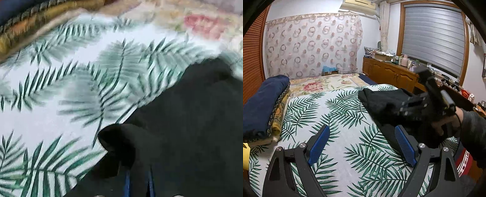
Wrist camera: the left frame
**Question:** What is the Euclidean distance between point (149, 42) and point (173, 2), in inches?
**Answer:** approx 43.6 inches

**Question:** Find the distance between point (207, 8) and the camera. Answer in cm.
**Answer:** Maybe 110.5 centimetres.

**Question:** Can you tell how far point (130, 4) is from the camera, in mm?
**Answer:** Point (130, 4) sits about 1114 millimetres away.

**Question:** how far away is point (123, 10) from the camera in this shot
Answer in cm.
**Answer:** It's roughly 102.7 centimetres from the lens.

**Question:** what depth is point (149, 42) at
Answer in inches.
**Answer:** 10.3 inches, roughly.

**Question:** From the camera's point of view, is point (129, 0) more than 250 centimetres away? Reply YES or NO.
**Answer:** NO

